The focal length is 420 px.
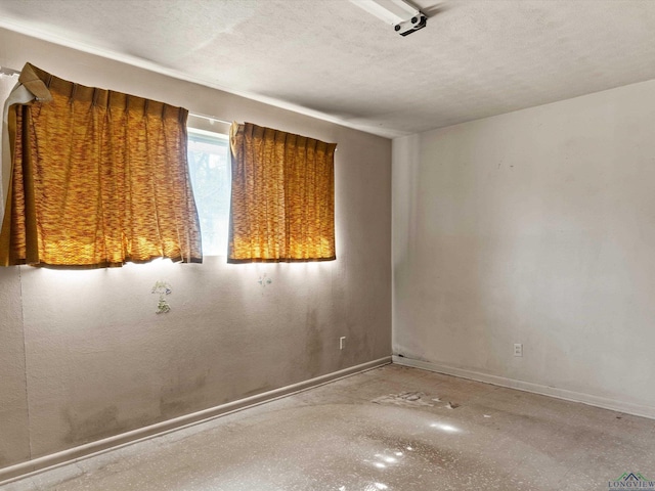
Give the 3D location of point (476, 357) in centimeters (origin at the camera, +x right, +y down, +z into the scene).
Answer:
(141, 106, 395)

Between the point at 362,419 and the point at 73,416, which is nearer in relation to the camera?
the point at 73,416

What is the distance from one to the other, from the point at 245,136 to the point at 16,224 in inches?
62.6

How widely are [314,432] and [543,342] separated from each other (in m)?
2.09

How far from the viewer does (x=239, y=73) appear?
9.39 feet

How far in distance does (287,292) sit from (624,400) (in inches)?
106

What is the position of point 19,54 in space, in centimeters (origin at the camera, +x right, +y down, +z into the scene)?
(-168, -104, 228)

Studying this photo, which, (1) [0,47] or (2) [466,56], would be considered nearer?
(1) [0,47]

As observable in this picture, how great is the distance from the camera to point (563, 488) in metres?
2.10

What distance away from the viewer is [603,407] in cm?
318

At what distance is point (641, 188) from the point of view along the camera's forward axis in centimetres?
306

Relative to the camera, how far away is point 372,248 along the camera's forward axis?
4.38 m

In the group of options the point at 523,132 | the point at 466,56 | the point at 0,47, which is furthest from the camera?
the point at 523,132

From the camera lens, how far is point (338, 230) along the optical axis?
4016 millimetres

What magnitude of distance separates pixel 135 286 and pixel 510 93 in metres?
3.10

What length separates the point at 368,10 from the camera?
6.81 ft

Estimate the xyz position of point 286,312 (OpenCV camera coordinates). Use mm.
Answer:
(-350, 567, 3525)

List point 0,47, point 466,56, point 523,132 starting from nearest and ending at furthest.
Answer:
1. point 0,47
2. point 466,56
3. point 523,132

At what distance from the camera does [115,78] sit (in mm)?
2609

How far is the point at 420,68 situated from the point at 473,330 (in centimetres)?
245

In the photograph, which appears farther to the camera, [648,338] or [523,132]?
[523,132]

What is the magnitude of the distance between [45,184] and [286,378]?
2.25 m

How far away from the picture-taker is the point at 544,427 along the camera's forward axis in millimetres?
2844
